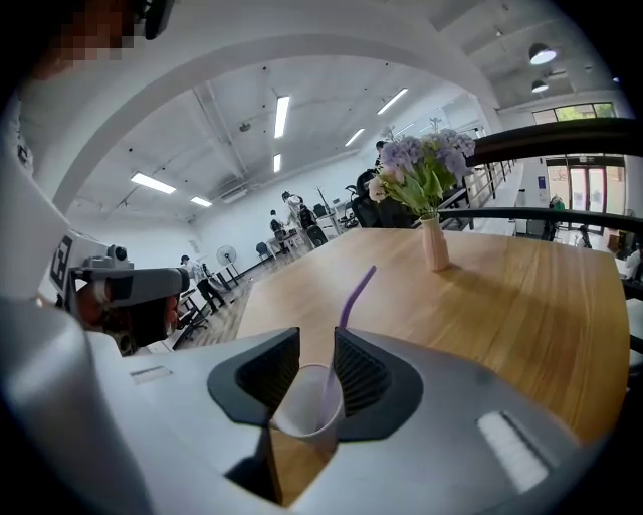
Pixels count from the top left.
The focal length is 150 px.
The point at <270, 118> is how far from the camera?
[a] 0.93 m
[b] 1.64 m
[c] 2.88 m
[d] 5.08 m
[c] 2.88 m

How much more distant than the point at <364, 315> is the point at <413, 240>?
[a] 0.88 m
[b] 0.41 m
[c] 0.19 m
[c] 0.19 m

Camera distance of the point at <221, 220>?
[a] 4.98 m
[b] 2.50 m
[a] 4.98 m

